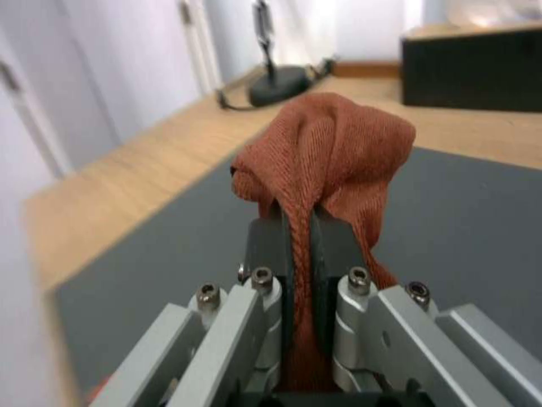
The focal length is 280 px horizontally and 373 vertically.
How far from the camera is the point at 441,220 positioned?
0.854 feet

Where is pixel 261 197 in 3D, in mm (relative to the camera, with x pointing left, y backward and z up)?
(6, -141, 4)

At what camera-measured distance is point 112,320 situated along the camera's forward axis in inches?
10.90

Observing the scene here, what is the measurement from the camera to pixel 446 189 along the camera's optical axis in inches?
11.38

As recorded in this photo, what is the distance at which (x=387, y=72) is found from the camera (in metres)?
0.549

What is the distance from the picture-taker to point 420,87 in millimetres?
421

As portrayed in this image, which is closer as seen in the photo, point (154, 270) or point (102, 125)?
point (154, 270)

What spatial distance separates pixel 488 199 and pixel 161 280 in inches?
13.31

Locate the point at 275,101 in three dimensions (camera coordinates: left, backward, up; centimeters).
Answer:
(-0.7, -59.0, 17.2)

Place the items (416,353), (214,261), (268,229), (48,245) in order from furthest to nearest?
1. (48,245)
2. (214,261)
3. (268,229)
4. (416,353)

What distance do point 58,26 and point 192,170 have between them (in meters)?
0.426

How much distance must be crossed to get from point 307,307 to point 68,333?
29.2 centimetres

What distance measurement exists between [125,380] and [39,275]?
418 millimetres

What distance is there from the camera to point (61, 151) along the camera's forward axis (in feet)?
2.068

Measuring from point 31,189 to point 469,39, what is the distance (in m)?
0.836

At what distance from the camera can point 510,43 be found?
1.108ft

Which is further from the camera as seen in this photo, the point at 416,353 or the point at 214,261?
the point at 214,261

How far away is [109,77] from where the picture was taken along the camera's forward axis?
0.699 metres

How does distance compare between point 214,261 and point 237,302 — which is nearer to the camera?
point 237,302

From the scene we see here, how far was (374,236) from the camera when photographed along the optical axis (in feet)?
0.455

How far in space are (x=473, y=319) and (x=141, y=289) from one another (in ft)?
0.982

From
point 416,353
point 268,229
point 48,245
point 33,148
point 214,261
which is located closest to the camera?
point 416,353

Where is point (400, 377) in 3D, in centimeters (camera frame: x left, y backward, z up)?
(-3.3, -7.0, -3.2)
